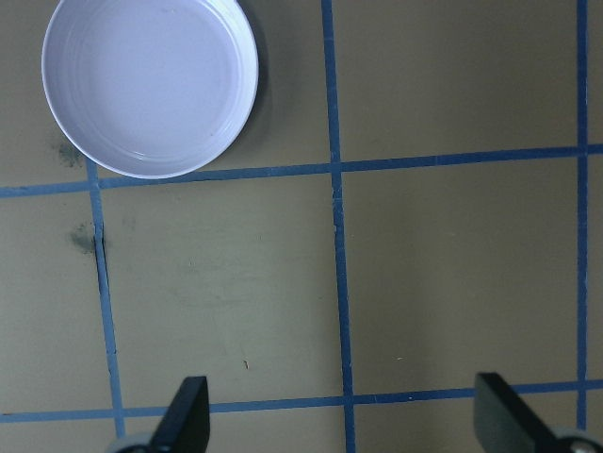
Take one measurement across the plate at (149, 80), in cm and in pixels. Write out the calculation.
Physical span ≈ 19.5 cm
Edges: (44, 89), (255, 89)
Apparent span = 255 − 44 = 211 px
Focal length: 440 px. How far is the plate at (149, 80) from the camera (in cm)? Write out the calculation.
Distance from the camera = focal length × physical span / apparent span = 440 × 19.5 / 211 = 40.7 cm
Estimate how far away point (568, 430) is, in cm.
45.2
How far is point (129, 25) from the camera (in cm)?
41.3
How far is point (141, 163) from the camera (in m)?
0.415
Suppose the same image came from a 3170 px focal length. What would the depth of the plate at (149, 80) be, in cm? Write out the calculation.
Distance from the camera = focal length × physical span / apparent span = 3170 × 19.5 / 211 = 293.0 cm
